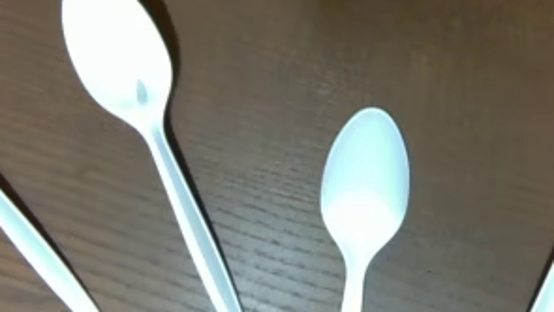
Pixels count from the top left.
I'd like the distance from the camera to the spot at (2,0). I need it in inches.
~10.7 in
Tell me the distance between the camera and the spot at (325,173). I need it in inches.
~10.3 in
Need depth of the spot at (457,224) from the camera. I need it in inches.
~10.2 in
